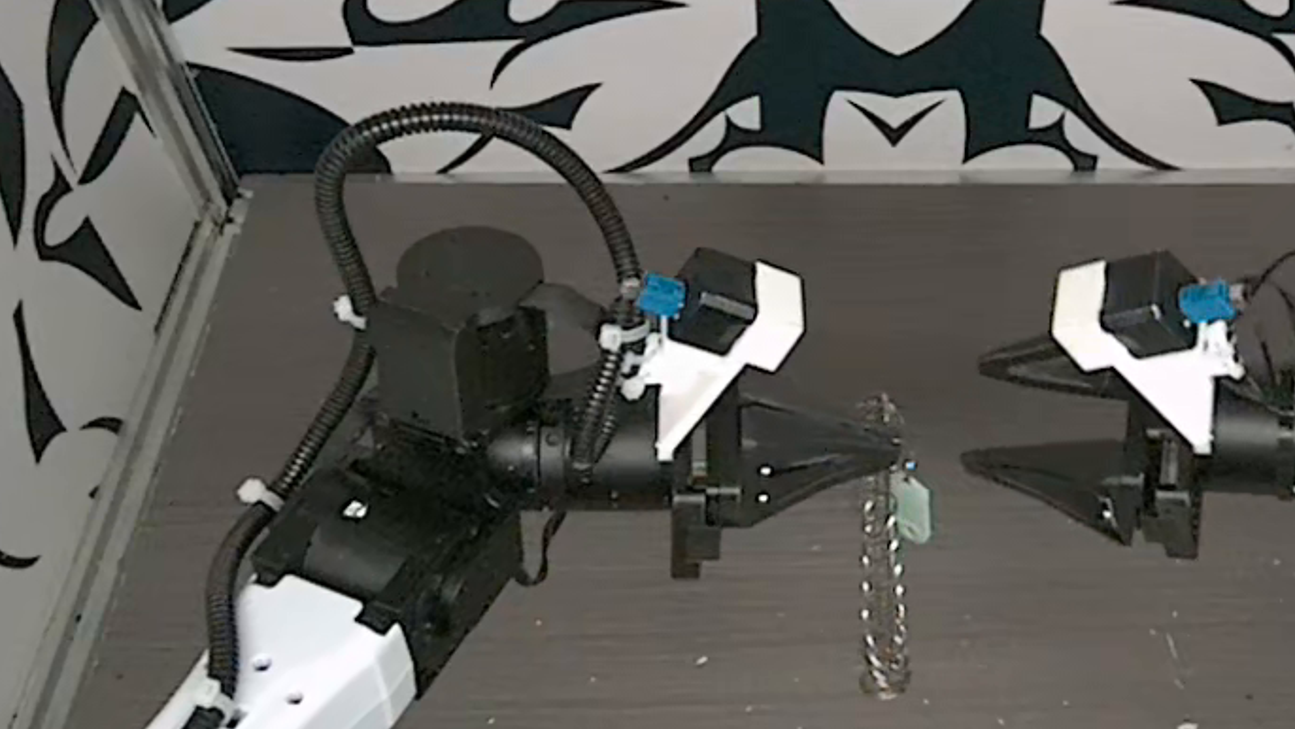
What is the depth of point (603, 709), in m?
0.924
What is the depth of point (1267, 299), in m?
0.565
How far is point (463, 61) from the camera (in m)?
1.172
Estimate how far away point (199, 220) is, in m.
1.264
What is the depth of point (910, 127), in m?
1.236
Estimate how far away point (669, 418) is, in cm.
59.8
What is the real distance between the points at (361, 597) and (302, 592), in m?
0.023
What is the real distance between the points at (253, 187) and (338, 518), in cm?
78.8
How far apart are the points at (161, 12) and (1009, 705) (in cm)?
84.1
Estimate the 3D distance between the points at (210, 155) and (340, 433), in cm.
74.8
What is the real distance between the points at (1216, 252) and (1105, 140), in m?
0.137
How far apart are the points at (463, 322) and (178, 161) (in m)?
0.804
